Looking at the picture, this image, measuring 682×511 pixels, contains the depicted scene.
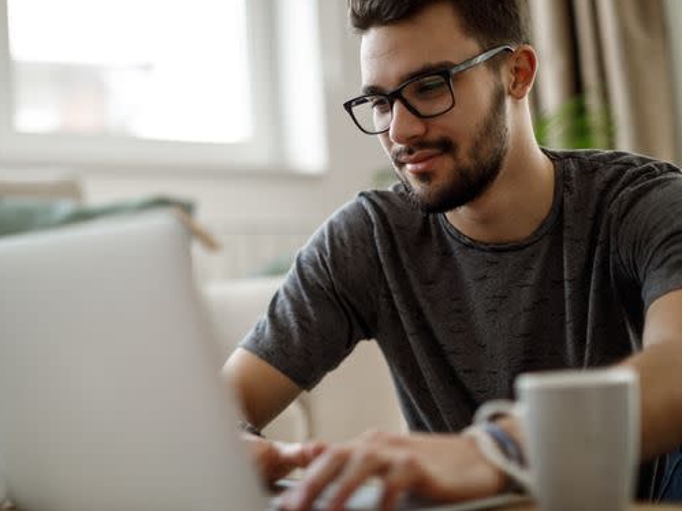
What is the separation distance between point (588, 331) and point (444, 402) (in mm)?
213

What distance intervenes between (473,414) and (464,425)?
0.02 metres

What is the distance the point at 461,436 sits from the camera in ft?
2.48

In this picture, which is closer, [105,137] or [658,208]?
[658,208]

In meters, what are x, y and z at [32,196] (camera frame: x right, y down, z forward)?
(-0.75, -0.14, 2.49)

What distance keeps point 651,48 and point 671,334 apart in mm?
2665

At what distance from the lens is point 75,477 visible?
0.76m

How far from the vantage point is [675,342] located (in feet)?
2.98

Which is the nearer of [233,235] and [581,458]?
[581,458]

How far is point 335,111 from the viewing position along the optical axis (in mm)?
3484

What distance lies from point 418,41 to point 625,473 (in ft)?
2.66

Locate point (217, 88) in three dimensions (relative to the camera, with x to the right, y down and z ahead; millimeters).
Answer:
(-428, -582, 3575)

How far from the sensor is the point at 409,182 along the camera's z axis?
138 cm

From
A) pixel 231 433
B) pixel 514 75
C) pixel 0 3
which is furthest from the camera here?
pixel 0 3

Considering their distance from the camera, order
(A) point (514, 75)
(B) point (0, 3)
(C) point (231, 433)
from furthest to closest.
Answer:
(B) point (0, 3) → (A) point (514, 75) → (C) point (231, 433)

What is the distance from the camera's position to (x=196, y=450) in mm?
651

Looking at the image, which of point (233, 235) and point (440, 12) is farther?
point (233, 235)

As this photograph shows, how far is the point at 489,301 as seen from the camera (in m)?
1.33

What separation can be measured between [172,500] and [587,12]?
9.88ft

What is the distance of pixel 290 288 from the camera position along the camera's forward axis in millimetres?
1405

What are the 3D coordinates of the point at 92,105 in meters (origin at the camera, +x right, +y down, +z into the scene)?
(-0.80, -0.48, 3.28)

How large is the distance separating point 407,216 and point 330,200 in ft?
6.68

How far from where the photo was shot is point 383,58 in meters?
1.35
